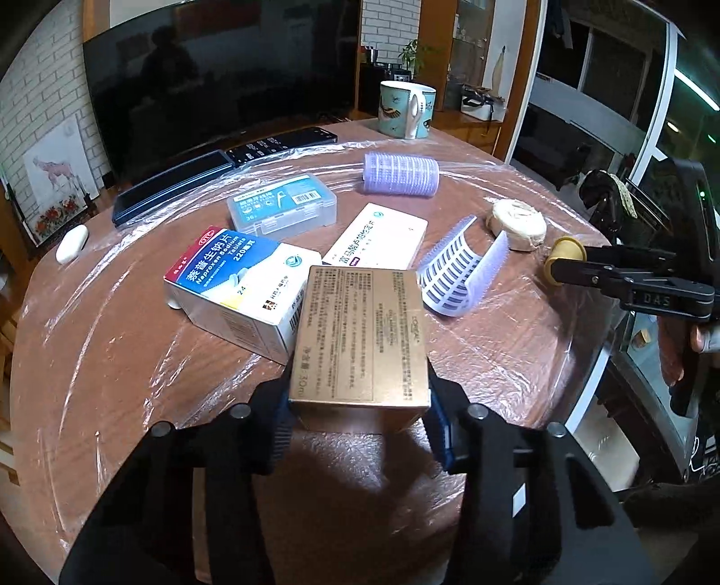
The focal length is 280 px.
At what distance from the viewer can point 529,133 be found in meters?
2.179

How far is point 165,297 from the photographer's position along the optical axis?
6.59 inches

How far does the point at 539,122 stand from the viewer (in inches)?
82.42

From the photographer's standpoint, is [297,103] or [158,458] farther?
[297,103]

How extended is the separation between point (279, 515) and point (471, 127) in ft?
7.282

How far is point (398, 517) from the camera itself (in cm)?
9.7

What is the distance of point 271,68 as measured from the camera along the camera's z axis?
2.861 ft

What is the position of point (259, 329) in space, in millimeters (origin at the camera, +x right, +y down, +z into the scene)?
(-43, 16, 117)

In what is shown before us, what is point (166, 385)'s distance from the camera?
0.129 metres

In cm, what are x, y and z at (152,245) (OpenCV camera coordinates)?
(-18.8, -4.4, 20.1)

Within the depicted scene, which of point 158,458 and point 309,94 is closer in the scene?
point 158,458

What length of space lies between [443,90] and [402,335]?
2215 mm

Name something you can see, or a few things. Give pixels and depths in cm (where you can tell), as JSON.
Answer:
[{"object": "plastic-covered wooden table", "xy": [112, 360]}, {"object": "clear floss box", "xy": [283, 205]}, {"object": "remote", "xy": [279, 144], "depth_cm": 31.7}, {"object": "dark flat case", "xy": [170, 185], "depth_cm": 24.2}, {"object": "white earbud case", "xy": [71, 243]}, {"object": "white medicine box", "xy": [382, 238], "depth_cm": 18.7}]

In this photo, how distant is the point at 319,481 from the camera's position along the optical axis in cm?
10.8

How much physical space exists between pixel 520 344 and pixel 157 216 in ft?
1.128

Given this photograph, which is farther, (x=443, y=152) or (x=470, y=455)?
(x=443, y=152)

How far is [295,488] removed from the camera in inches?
4.13

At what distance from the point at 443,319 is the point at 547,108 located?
12.028ft
